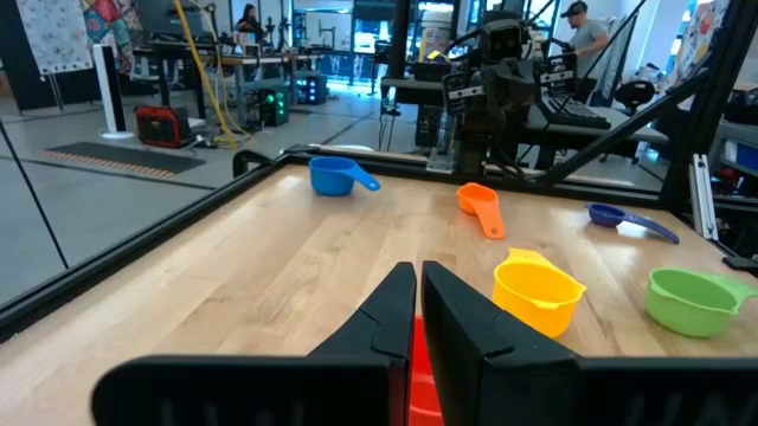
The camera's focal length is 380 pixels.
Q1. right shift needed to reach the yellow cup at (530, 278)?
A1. yes

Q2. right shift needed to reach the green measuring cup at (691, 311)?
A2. yes

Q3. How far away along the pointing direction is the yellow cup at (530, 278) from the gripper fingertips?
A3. About 0.234 metres.

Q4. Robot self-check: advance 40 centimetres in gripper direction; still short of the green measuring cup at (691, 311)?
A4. no

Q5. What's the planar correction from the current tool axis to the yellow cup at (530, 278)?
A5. 0.134 metres to the right, then 0.129 metres down.

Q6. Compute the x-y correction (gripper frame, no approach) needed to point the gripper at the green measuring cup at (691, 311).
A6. 0.275 metres to the right, then 0.147 metres down.

